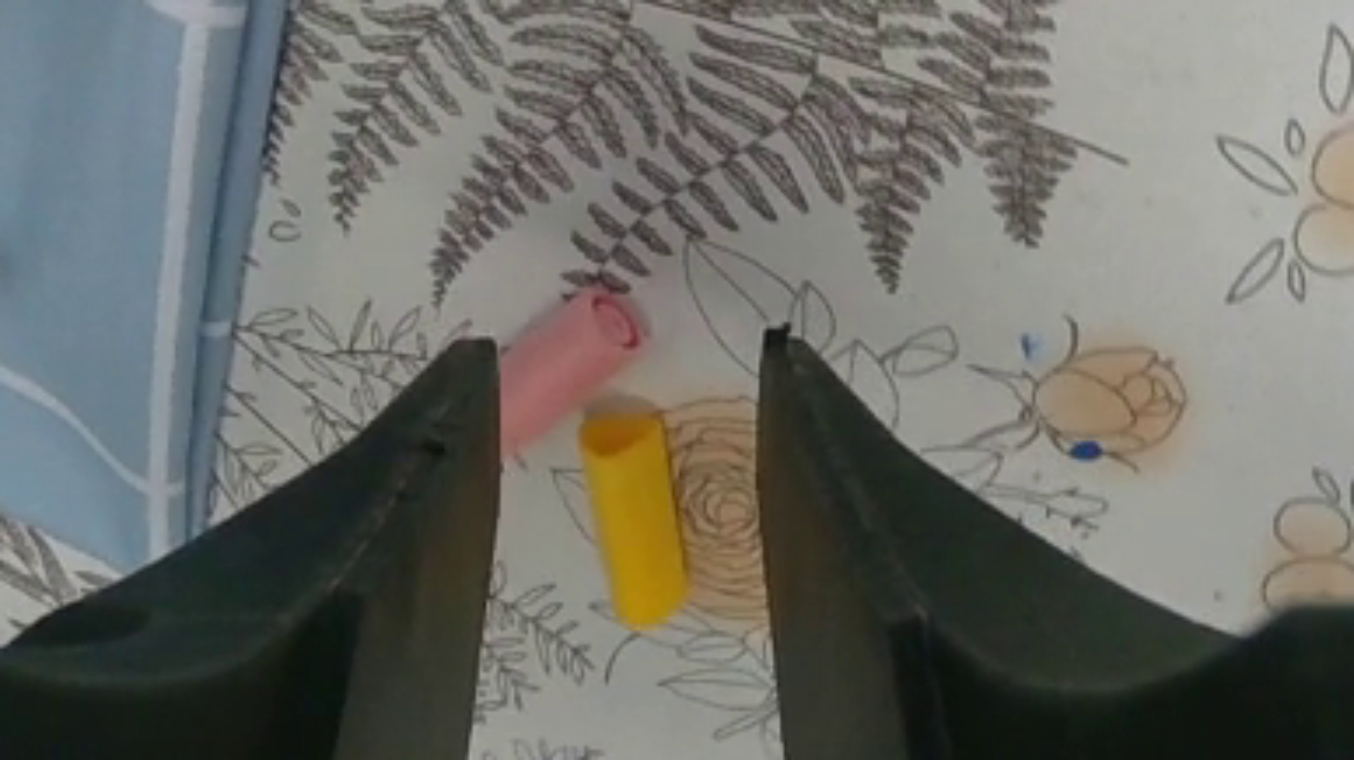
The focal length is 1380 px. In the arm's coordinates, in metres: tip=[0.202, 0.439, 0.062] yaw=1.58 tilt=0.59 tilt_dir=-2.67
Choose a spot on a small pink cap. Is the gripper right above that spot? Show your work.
Small pink cap: at (589, 337)
Where the gripper would land: (725, 228)
Error right in the image ≈ -0.018 m
Error up in the image ≈ -0.017 m
Image right, in the arm's axes = (cos(yaw), sin(yaw)) = (cos(1.58), sin(1.58)) = (-0.009, 1.000)
Image up, in the arm's axes = (-sin(yaw), cos(yaw)) = (-1.000, -0.009)
Move = error right * image right + error up * image up = -0.018 * (-0.009, 1.000) + (-0.017) * (-1.000, -0.009) = (0.017, -0.018) m
New position = tip + move = (0.202, 0.439) + (0.017, -0.018) = (0.219, 0.421) m
Distance to move = sqrt(0.017^2 + (-0.018)^2) = 0.025 m
Lined up (within 0.02 m)? 0.025 >= 0.02, so no
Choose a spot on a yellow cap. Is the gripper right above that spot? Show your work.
Yellow cap: at (628, 446)
Where the gripper would land: (725, 228)
Error right in the image ≈ -0.012 m
Error up in the image ≈ -0.032 m
Image right, in the arm's axes = (cos(yaw), sin(yaw)) = (cos(1.58), sin(1.58)) = (-0.009, 1.000)
Image up, in the arm's axes = (-sin(yaw), cos(yaw)) = (-1.000, -0.009)
Move = error right * image right + error up * image up = -0.012 * (-0.009, 1.000) + (-0.032) * (-1.000, -0.009) = (0.032, -0.012) m
New position = tip + move = (0.202, 0.439) + (0.032, -0.012) = (0.234, 0.427) m
Distance to move = sqrt(0.032^2 + (-0.012)^2) = 0.034 m
Lined up (within 0.02 m)? 0.034 >= 0.02, so no
